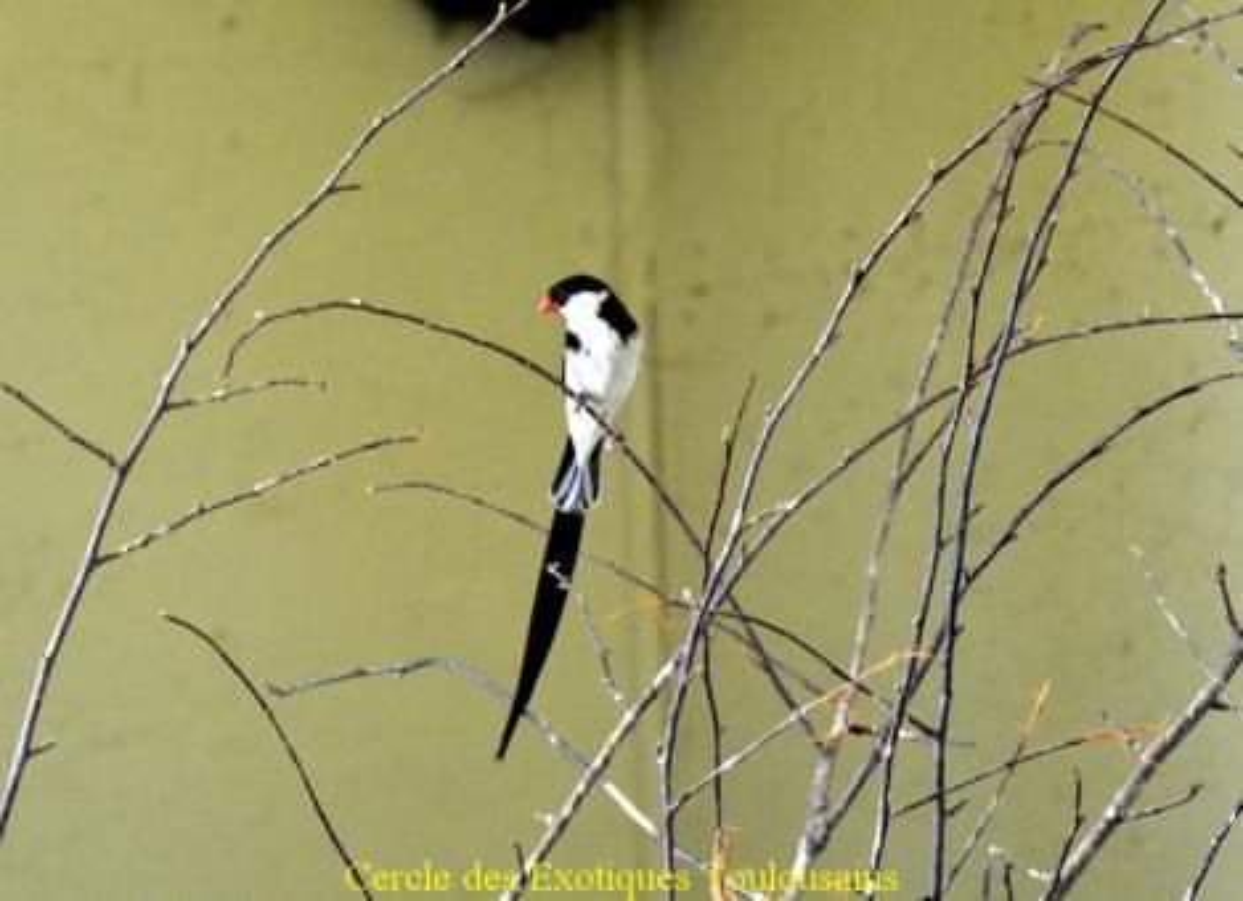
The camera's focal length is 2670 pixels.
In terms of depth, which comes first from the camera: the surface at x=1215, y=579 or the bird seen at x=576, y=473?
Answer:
bird seen at x=576, y=473
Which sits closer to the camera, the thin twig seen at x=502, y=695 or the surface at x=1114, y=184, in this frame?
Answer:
thin twig seen at x=502, y=695
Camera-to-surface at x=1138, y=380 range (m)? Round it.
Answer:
1.8
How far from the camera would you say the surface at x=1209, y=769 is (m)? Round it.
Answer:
1.7
